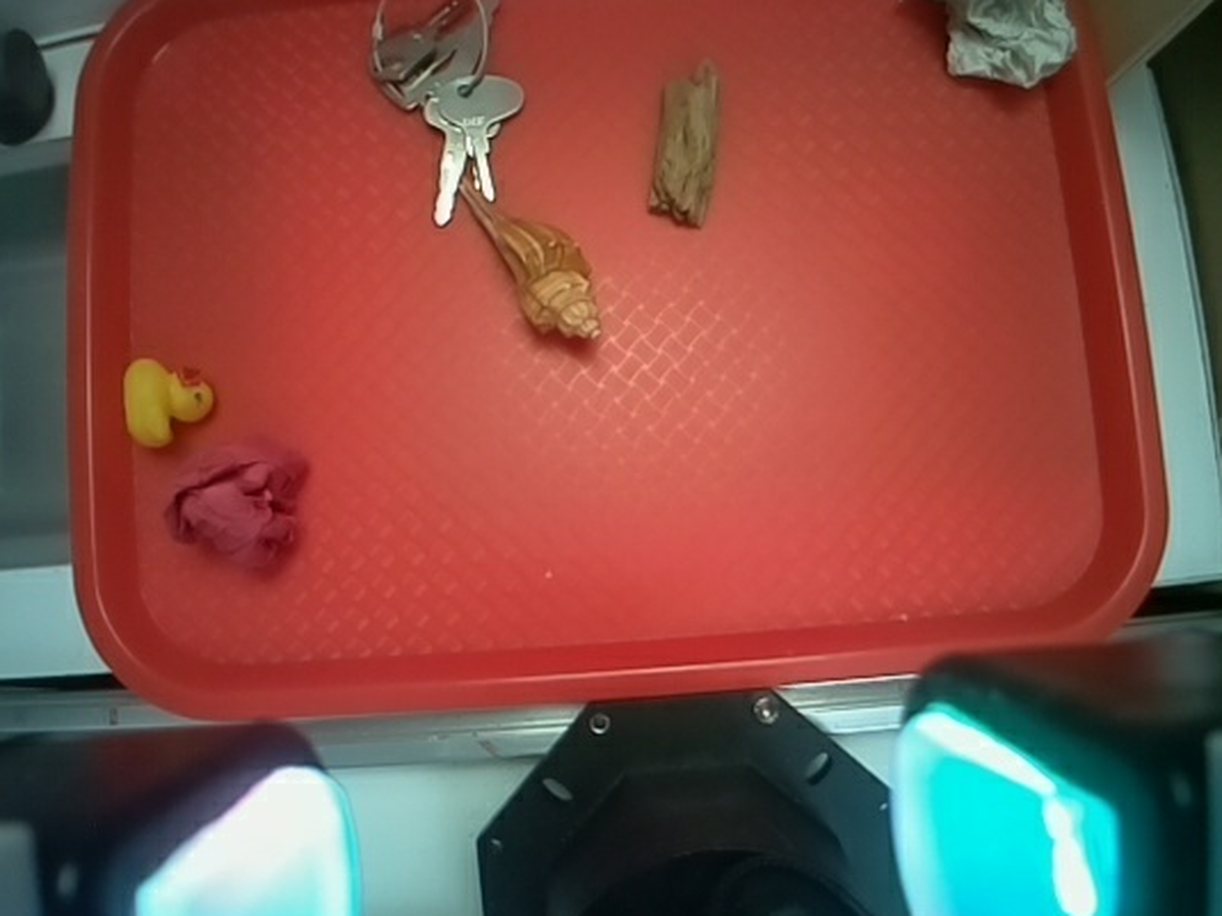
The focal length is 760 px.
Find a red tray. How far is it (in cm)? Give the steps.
Pixel: (853, 515)
Edges: (70, 344), (1137, 280)
Size in pixels = √((1137 - 70)² + (344 - 280)²) = 1069 px
Physical size ≈ 40.0 cm
Depth = focal length × physical size / size in pixels = 760 × 40.0 / 1069 = 28.4 cm
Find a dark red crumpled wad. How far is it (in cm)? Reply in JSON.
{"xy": [238, 505], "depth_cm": 27.0}
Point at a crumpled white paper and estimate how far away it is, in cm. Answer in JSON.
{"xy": [994, 7], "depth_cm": 26.8}
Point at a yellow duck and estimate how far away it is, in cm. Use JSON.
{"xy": [163, 400], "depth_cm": 26.8}
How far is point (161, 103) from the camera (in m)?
0.287
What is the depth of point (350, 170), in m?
0.287
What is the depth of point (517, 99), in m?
0.284
